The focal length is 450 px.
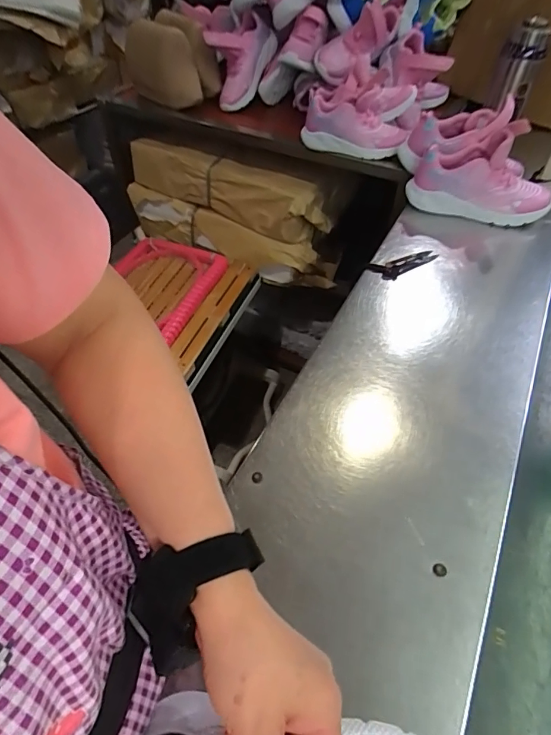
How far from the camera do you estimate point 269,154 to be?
1007mm

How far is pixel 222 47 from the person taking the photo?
102.2 centimetres

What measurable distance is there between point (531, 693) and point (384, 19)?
116.8cm

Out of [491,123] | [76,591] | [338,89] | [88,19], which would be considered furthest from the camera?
[88,19]

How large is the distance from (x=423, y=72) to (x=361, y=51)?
164 mm

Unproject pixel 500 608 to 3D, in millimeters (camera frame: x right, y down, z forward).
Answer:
(210, 225, 424)

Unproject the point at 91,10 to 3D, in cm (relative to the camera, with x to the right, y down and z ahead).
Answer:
(-66.9, -129.3, 164.5)

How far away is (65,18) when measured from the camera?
1326mm

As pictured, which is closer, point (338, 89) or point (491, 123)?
point (491, 123)

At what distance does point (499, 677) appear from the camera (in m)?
0.394

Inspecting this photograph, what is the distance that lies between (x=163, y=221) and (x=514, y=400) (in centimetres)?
101.9

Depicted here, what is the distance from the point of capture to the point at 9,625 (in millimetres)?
177

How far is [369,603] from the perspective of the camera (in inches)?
16.12

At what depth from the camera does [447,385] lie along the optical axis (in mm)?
575

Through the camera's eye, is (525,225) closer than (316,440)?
No

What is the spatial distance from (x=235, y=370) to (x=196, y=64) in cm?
80.5

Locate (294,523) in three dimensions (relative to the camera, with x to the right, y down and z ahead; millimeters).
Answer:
(19, 158, 457)

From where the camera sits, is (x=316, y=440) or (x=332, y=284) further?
(x=332, y=284)

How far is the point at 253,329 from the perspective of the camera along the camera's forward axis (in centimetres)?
150.8

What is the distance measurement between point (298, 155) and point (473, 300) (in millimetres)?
492

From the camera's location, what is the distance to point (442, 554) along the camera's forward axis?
435 mm

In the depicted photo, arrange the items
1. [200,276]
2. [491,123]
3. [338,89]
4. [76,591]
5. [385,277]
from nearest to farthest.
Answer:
[76,591]
[385,277]
[491,123]
[338,89]
[200,276]

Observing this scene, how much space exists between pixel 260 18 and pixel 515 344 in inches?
39.71
